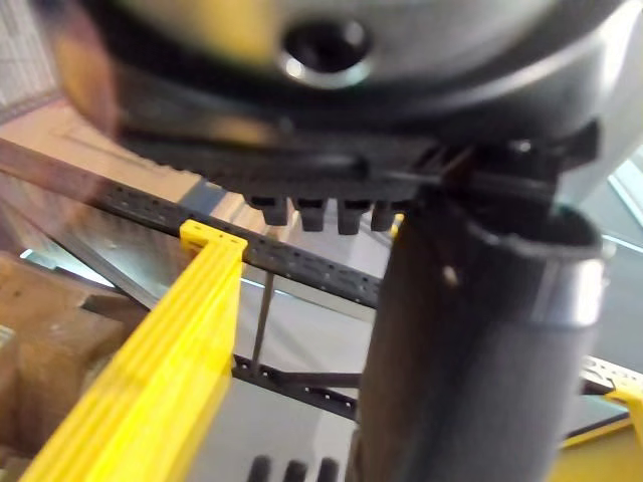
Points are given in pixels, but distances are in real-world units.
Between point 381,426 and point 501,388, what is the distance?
0.032 meters

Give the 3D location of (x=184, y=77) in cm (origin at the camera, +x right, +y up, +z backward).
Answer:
(-2.1, 2.6, -4.2)

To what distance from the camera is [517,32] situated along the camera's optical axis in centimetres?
3.8

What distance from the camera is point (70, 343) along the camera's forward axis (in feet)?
1.516

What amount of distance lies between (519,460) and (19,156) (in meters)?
0.712

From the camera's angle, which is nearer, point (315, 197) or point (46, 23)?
point (46, 23)

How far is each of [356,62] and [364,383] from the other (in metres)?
0.072

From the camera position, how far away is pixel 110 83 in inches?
1.73

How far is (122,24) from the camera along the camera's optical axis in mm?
38

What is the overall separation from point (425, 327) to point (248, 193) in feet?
0.160

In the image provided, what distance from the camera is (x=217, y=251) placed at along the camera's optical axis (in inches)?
17.81

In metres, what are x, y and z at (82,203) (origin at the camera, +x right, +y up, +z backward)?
(-0.396, 0.087, -0.466)

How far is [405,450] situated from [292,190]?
0.059 meters

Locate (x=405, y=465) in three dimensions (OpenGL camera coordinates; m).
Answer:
(0.014, -0.043, -0.062)

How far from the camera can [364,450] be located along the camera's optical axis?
7.9cm

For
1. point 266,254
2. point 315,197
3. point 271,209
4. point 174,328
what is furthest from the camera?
point 266,254

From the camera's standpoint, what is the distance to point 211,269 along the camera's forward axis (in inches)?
16.95

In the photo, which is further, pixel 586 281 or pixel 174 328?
pixel 174 328

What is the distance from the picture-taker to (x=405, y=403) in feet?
0.200

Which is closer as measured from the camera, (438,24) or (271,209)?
(438,24)

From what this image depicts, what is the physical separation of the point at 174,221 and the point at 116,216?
9.0 cm

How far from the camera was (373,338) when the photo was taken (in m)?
0.076

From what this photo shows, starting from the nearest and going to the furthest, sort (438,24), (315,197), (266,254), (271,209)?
(438,24) → (315,197) → (271,209) → (266,254)
